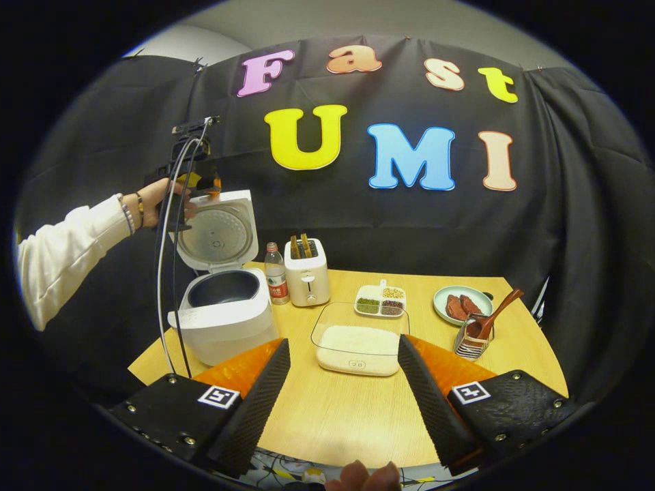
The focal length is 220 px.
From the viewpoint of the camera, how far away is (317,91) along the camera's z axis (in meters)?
0.68

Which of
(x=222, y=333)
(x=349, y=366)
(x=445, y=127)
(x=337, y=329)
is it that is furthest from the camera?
(x=445, y=127)

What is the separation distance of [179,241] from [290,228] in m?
0.48

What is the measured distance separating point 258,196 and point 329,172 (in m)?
0.31

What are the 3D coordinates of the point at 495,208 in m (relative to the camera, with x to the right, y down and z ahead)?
(0.697, -0.184, 0.708)

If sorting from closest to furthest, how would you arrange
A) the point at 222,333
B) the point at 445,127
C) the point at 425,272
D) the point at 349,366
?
the point at 222,333 → the point at 349,366 → the point at 445,127 → the point at 425,272

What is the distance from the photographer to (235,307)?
358mm

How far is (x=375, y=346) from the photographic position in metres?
0.45

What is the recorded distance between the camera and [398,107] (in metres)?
0.67

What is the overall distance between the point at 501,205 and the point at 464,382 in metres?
0.95

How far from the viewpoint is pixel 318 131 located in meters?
0.75

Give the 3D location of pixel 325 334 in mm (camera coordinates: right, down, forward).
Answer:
(-9, 248, 499)

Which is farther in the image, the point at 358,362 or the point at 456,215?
the point at 456,215

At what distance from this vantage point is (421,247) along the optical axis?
0.84 meters

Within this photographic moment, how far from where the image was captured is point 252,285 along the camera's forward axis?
547 millimetres

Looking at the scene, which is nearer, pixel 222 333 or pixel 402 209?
pixel 222 333

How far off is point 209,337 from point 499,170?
1.13m

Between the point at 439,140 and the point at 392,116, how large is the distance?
0.689ft

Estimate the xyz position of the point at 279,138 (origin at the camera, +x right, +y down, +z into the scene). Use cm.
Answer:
(-19.9, -48.7, 76.5)

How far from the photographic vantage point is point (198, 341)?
0.33m

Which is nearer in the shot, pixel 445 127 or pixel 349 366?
pixel 349 366

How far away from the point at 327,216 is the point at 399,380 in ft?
2.28

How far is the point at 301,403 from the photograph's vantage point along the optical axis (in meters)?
0.33
